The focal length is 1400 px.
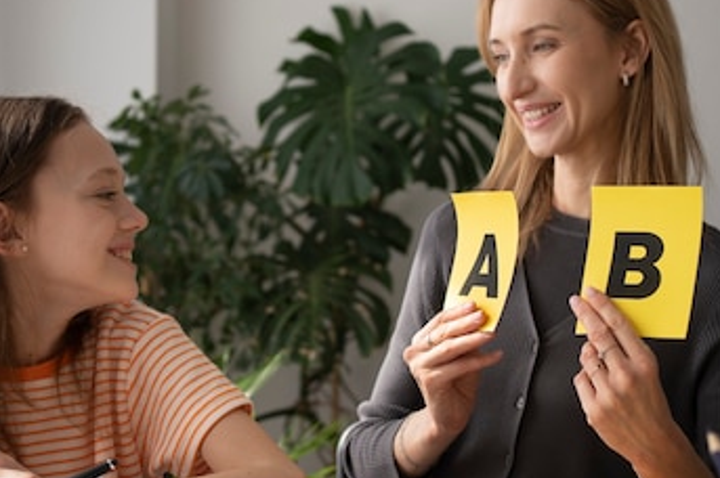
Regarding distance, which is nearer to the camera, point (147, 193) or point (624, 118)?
point (624, 118)

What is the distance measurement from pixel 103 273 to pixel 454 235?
0.59 metres

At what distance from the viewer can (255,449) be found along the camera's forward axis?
1.56 metres

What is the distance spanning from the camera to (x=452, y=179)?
4.27 m

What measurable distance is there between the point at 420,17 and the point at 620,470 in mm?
2627

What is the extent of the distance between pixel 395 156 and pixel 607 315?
2.48m

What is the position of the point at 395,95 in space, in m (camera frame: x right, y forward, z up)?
(0.10, 4.11, 0.42)

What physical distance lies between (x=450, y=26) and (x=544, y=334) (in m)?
2.47

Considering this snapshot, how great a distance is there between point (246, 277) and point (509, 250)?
2427 mm

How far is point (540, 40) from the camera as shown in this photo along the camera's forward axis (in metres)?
1.98

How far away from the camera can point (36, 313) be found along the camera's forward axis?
68.1 inches

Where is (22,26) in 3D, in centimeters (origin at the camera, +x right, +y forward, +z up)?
(-102, 417, 65)

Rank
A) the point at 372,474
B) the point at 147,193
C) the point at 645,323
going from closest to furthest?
the point at 645,323 < the point at 372,474 < the point at 147,193

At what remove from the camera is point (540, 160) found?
6.82 ft

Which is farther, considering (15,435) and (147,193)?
(147,193)

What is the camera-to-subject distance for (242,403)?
1.63 metres

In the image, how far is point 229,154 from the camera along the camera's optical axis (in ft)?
13.2

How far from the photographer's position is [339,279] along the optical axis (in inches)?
158

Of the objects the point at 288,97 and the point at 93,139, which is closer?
the point at 93,139

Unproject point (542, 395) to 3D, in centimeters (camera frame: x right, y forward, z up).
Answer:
(25, 192, -21)

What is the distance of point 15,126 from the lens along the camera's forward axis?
5.62 ft

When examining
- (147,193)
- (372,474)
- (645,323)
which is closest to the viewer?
(645,323)

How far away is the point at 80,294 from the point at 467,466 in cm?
60
